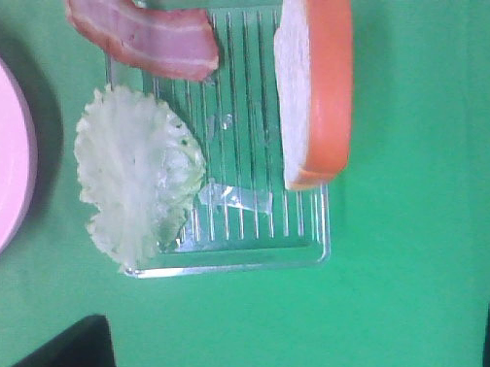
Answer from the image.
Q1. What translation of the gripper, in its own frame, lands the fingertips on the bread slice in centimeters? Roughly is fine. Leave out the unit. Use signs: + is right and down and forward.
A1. (1, -7, 11)

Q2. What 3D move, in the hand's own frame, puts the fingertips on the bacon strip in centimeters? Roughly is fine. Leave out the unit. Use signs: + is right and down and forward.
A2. (-8, -6, 26)

